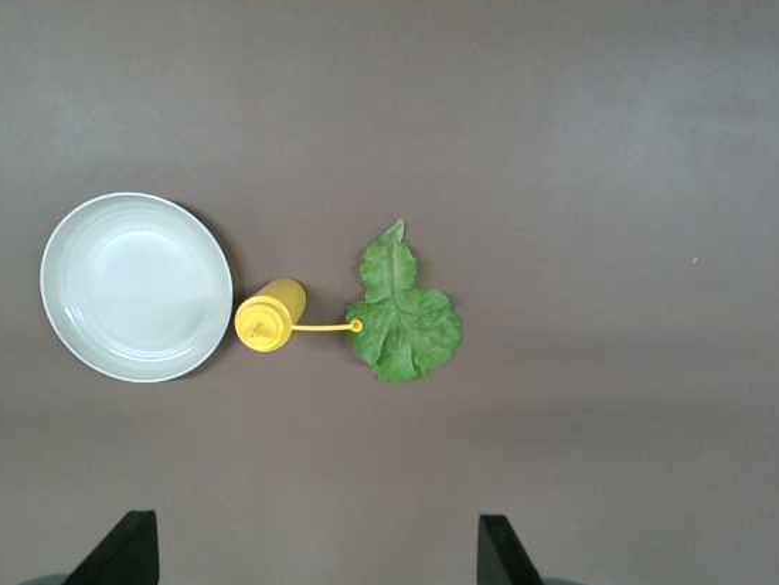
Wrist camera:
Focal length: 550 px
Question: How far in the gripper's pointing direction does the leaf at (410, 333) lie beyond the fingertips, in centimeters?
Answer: 43 centimeters more.

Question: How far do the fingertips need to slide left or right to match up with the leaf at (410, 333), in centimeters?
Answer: Just about 7 centimeters right.

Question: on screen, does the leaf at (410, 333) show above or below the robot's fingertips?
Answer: In the shot, the leaf at (410, 333) is above the robot's fingertips.

